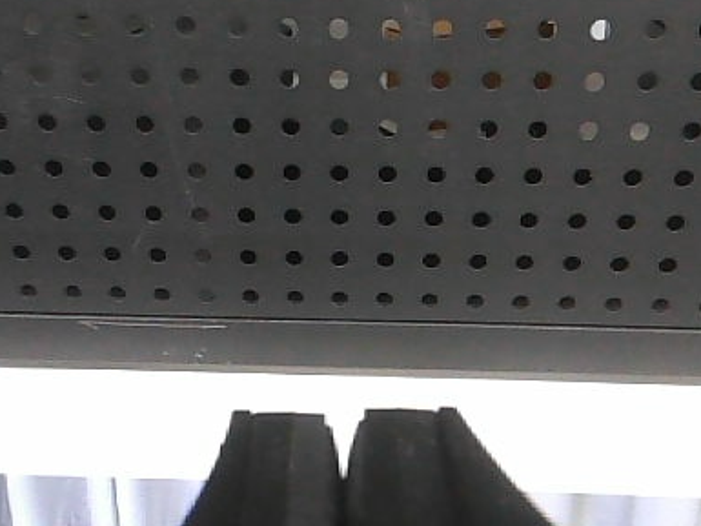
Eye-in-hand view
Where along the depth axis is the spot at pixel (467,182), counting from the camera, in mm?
The depth is 305 mm.
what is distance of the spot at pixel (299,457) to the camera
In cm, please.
I'd say 10.2 cm.
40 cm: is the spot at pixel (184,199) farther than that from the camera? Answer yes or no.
No.
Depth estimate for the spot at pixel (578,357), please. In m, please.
It's roughly 0.335 m from the lens.
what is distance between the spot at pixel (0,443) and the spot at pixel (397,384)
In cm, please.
roughly 14.5 cm
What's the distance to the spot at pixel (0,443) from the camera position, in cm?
Maybe 33.0 cm.
